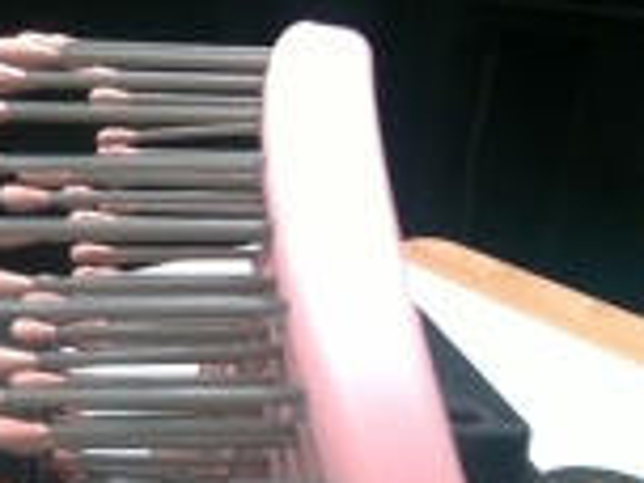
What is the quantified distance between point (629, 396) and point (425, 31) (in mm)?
1061

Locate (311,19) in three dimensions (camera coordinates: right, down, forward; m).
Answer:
(-0.023, -0.330, 1.422)

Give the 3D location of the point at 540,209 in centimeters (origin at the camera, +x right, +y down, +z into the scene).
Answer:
(31.7, -4.5, 151.3)

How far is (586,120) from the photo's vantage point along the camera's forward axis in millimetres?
1480

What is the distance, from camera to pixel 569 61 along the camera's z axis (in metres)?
1.44

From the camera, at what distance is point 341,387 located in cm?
6.6

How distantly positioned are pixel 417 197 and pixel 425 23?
0.26 metres

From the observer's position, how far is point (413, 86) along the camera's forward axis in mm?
1503

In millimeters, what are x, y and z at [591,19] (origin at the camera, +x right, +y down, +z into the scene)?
(332, -283, 1306)

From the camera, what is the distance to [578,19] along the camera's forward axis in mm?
1319

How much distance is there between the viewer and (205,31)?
4.373 feet

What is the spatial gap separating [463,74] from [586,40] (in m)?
0.22

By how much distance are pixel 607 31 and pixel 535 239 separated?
0.36 metres

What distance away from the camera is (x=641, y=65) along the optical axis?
146.1 centimetres

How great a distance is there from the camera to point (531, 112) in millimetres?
1492

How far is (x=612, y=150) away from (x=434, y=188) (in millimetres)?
254

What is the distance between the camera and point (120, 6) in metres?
1.23
